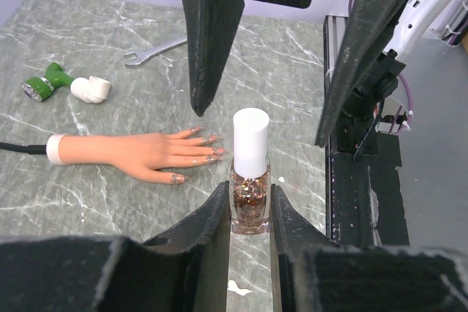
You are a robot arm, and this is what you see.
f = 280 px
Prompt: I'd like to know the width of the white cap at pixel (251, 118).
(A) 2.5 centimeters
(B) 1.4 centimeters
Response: (B)

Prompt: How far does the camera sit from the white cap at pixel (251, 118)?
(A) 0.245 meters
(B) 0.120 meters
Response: (B)

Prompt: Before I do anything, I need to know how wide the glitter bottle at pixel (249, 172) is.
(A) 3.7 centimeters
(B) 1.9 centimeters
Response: (B)

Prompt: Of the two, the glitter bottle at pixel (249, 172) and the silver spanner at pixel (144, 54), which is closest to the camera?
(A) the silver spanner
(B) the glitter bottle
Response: (B)

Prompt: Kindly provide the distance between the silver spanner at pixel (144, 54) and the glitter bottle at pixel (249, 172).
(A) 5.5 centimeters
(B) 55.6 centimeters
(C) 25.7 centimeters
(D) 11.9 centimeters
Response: (B)

